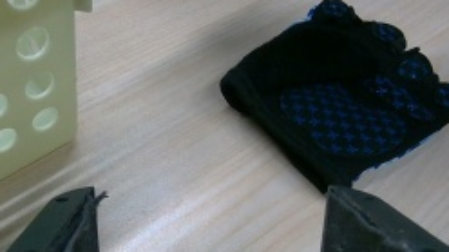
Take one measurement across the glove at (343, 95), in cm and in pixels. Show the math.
True size ≈ 8.0 cm
Edges: (280, 32), (403, 155)
Size in the image = sqrt((403 - 280)^2 + (155 - 32)^2) = 174 px
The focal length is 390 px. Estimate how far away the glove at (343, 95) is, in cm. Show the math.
Depth = focal length * true size / size in the image = 390 * 8.0 / 174 = 17.9 cm
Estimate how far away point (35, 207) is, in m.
0.135
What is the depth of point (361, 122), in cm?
17.1
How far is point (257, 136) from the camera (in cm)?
17.0
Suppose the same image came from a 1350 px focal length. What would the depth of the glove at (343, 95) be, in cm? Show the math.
Depth = focal length * true size / size in the image = 1350 * 8.0 / 174 = 62.1 cm
